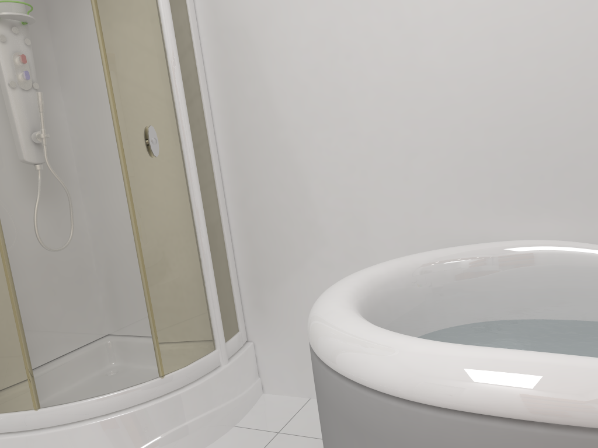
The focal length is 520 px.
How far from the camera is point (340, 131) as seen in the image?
6.22ft

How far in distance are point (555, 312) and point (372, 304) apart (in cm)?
58

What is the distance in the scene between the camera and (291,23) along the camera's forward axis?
191cm

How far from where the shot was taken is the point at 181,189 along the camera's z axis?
1.91 m

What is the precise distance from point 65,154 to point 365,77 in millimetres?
1534

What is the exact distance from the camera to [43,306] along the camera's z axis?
92.4 inches

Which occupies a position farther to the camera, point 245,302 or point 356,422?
point 245,302

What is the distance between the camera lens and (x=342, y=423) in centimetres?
100

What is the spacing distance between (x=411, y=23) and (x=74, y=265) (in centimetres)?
187

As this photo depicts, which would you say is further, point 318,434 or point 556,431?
point 318,434

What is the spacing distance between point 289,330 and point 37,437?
38.2 inches

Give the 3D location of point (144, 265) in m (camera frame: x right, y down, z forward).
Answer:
(-0.53, 0.14, 1.77)

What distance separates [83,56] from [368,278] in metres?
1.80

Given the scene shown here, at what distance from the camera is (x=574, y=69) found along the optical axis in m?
1.52

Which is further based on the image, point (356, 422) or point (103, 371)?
point (103, 371)

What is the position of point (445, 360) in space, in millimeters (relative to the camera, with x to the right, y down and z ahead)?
(232, 217, 822)

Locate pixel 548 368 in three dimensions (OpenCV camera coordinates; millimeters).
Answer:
(364, 211, 756)

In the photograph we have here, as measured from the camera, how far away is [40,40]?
7.94 feet

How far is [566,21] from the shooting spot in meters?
1.51

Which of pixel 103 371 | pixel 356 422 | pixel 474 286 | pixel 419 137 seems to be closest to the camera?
pixel 356 422

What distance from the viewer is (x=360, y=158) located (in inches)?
73.9

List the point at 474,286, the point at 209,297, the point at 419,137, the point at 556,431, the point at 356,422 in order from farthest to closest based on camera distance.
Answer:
the point at 209,297 > the point at 419,137 > the point at 474,286 > the point at 356,422 > the point at 556,431

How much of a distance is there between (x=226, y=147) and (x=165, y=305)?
698mm
